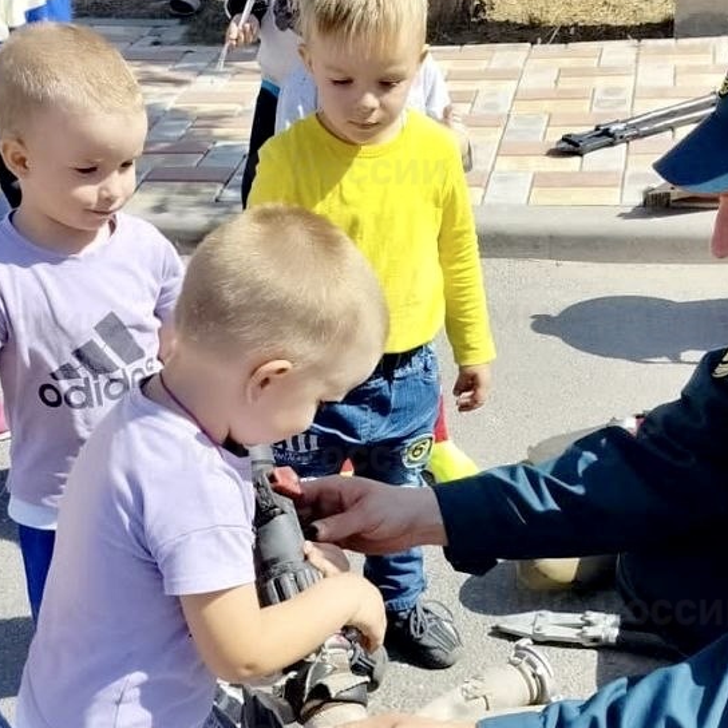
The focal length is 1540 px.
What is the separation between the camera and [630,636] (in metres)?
2.82

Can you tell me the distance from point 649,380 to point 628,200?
1.05m

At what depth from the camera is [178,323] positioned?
1.94 meters

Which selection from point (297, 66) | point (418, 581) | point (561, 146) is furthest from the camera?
point (561, 146)

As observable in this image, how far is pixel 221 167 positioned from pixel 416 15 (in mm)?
2853

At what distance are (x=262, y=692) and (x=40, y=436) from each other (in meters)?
0.81

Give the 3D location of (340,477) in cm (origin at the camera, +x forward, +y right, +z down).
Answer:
(262, -4, 19)

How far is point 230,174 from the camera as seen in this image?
5.61 meters

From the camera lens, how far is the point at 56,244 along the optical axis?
277cm

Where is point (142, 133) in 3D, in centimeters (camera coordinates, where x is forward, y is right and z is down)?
(275, -40, -41)

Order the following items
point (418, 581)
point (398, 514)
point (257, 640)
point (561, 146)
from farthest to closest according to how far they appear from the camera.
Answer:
point (561, 146) → point (418, 581) → point (398, 514) → point (257, 640)

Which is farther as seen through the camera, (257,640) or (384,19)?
(384,19)

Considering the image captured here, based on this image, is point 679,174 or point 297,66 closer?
point 679,174

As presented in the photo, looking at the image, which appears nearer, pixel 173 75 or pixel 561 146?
pixel 561 146

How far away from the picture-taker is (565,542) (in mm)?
2679

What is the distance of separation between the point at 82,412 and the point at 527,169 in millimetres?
3067

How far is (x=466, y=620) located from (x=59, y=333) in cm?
125

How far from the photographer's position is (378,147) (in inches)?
120

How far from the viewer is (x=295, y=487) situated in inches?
97.5

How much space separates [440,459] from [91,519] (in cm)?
189

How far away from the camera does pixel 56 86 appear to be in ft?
8.52

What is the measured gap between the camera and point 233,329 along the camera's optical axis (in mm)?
1880

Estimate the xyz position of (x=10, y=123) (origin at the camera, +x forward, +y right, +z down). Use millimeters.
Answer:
(2646, -608, -413)
